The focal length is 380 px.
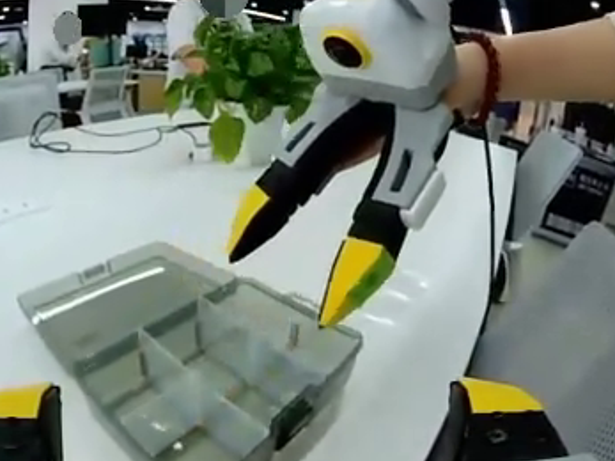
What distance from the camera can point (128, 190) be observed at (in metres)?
0.550

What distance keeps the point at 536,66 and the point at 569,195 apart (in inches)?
113.65

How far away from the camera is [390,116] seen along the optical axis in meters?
0.210

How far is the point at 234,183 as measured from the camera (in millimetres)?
635

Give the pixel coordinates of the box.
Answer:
(247, 454)

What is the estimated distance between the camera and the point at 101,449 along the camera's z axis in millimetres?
176

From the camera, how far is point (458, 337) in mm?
331

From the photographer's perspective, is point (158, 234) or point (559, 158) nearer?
point (158, 234)

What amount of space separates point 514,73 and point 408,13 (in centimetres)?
10.3

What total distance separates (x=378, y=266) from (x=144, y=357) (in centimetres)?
16.5

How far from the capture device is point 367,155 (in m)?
0.235

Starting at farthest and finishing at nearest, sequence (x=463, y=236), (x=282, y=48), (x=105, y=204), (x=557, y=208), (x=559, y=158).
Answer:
(x=557, y=208) → (x=559, y=158) → (x=282, y=48) → (x=463, y=236) → (x=105, y=204)

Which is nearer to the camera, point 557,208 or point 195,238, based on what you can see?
point 195,238

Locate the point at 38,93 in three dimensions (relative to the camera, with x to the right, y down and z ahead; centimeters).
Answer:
(-84.2, -44.5, 90.3)

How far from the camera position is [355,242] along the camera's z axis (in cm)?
18.3

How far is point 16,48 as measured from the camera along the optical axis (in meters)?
3.861

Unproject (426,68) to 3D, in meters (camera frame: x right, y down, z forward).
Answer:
(0.061, -0.079, 0.167)

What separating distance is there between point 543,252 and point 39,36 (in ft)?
20.484
